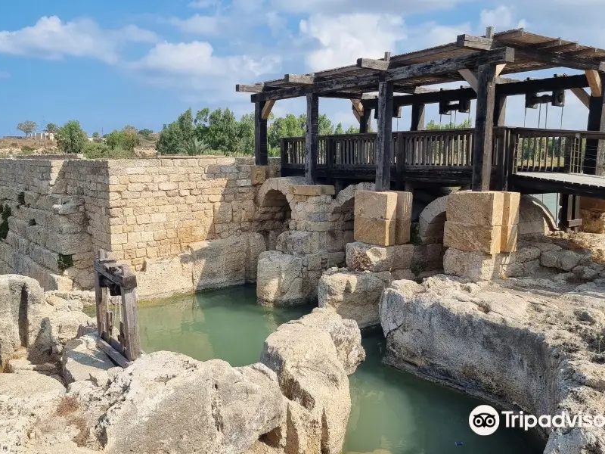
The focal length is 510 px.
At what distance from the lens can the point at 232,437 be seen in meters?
3.89

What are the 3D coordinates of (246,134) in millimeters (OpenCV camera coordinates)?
(-3081, -5066, 27915)

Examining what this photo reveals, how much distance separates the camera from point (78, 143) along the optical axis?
32.0 m

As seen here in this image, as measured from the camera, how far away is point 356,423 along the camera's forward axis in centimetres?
609

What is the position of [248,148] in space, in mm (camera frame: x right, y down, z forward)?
(-2969, -4297, 28025)

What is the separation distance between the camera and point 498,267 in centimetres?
779

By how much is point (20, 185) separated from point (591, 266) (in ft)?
42.0

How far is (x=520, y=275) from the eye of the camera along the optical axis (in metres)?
8.03

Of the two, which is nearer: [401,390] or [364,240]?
[401,390]

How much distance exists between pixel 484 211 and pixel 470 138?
140cm

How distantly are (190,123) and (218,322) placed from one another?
20537 millimetres

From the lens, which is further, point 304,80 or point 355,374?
point 304,80

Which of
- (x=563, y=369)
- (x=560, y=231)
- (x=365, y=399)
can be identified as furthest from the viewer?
(x=560, y=231)

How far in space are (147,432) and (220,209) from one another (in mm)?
8380

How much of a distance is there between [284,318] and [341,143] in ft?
12.5

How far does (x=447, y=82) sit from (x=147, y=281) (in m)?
7.45

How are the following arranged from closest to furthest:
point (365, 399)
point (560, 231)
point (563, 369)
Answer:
point (563, 369) < point (365, 399) < point (560, 231)

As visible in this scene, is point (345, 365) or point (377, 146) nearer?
point (345, 365)

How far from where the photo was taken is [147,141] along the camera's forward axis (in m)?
58.1

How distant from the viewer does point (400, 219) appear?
29.6 feet

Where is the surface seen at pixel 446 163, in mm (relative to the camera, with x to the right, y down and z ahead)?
(2488, -1104, 8847)

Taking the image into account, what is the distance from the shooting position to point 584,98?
30.0ft

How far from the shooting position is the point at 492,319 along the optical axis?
5.98 m
